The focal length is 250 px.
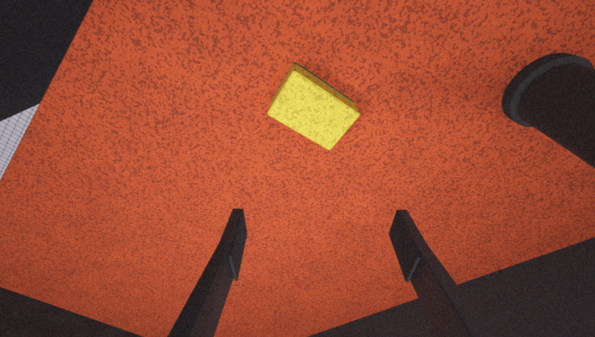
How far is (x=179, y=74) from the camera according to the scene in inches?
12.81

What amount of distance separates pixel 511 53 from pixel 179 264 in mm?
691

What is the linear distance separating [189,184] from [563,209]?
66.3 centimetres

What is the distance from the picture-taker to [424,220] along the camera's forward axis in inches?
18.71

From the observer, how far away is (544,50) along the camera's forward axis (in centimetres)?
30.1

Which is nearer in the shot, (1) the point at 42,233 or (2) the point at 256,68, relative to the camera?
(2) the point at 256,68

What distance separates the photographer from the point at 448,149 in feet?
1.258

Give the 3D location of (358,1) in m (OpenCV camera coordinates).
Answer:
(0.066, -0.182, 0.276)

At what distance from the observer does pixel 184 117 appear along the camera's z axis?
36.1cm

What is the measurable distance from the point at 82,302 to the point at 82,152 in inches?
21.61

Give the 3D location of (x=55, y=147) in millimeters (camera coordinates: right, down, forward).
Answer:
(-378, -33, 394)

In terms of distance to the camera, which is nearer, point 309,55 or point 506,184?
point 309,55

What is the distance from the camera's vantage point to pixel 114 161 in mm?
408

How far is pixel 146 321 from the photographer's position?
75.1 cm

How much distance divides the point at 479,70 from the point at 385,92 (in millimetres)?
115

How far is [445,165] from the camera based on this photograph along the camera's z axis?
401 mm

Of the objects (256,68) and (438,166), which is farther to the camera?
(438,166)

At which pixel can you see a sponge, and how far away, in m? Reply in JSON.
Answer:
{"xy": [312, 107], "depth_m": 0.305}
